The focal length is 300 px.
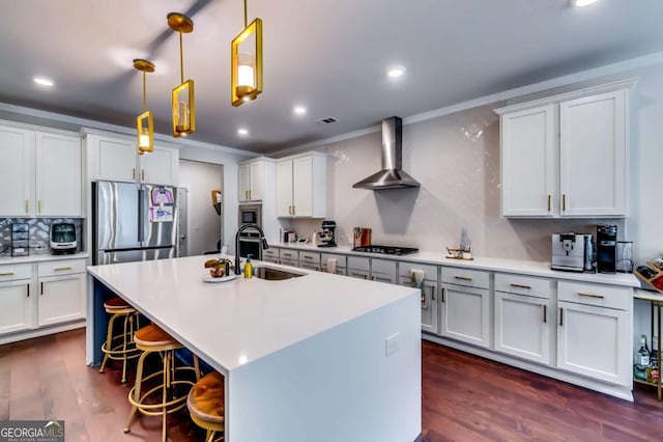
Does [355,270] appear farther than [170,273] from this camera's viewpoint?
Yes

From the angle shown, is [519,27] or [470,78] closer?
[519,27]

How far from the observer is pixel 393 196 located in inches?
163

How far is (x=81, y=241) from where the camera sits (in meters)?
3.98

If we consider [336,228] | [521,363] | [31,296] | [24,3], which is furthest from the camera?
[336,228]

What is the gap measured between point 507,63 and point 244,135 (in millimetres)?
3585

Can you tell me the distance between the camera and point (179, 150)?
15.9 feet

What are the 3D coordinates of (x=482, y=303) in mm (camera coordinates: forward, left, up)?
(2840, -1415, -773)

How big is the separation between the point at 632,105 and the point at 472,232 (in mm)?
1680

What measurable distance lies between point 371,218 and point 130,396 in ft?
10.9

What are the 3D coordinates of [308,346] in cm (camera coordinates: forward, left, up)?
(114, 9, -47)

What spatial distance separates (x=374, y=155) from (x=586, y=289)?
112 inches

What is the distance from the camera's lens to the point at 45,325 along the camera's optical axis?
342cm

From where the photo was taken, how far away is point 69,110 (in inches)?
143

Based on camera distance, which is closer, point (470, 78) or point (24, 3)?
point (24, 3)

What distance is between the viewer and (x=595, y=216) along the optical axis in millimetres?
2430

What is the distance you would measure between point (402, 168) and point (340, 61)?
1.85 meters

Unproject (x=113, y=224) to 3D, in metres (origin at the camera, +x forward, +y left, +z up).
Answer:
(3.69, 2.66, -0.04)

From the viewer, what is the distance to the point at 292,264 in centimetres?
468

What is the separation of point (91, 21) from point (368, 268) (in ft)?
10.7

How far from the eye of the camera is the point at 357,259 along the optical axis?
3809 mm

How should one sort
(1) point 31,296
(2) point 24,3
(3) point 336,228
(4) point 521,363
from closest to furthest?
(2) point 24,3 < (4) point 521,363 < (1) point 31,296 < (3) point 336,228

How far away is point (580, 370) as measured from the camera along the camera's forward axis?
2.33m
